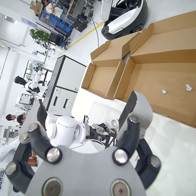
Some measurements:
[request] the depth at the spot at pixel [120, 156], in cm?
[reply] approx. 5.6 cm
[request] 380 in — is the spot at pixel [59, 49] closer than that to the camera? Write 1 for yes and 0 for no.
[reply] 1
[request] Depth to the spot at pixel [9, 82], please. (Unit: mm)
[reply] approx. 4461 mm
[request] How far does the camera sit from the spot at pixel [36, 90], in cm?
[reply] approx. 186.9 cm
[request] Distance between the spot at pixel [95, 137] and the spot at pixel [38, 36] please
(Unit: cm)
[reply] approx. 602.5 cm
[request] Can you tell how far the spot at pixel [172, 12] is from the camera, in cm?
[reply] approx. 105.2 cm
